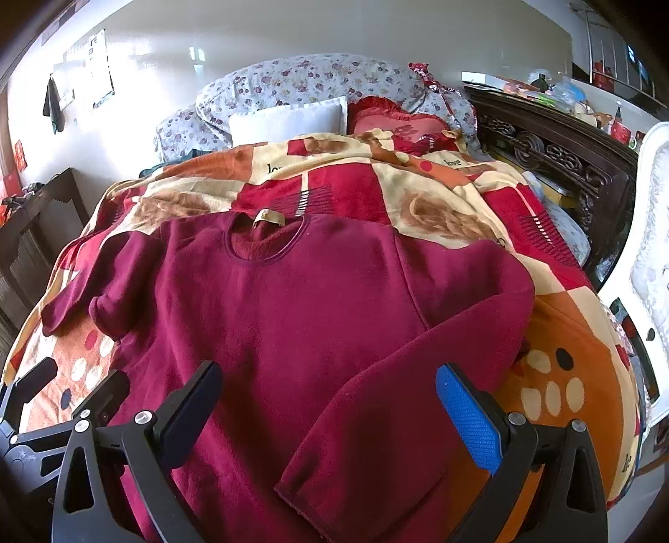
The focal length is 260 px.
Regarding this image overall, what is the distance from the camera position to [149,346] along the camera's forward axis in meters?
0.225

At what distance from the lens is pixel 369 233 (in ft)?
0.908

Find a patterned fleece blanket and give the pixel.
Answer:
(577, 334)

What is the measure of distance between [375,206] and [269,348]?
0.875 feet

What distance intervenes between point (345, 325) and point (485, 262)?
161 mm

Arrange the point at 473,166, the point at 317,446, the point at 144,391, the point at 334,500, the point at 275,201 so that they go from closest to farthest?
the point at 334,500 < the point at 317,446 < the point at 144,391 < the point at 275,201 < the point at 473,166

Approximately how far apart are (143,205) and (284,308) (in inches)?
16.09

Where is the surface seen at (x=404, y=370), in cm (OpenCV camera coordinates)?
(5.5, 6.1, 17.7)

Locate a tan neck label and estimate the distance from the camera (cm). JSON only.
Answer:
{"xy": [270, 218], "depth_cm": 30.1}

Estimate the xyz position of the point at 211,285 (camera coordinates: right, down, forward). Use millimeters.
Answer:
(-123, -3, 247)

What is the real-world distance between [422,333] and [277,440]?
0.455 feet

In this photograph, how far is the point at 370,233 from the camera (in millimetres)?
277

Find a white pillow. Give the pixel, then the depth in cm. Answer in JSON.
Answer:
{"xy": [289, 119], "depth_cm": 68.2}

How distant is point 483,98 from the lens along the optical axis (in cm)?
80.1

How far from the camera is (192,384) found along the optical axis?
0.085 m

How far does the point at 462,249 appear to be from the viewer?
24.0 cm

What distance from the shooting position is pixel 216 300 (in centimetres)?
23.8

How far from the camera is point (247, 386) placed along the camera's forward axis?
0.189 m

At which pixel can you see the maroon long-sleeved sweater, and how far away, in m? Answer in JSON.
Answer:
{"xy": [293, 318], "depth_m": 0.221}

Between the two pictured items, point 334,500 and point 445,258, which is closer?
point 334,500
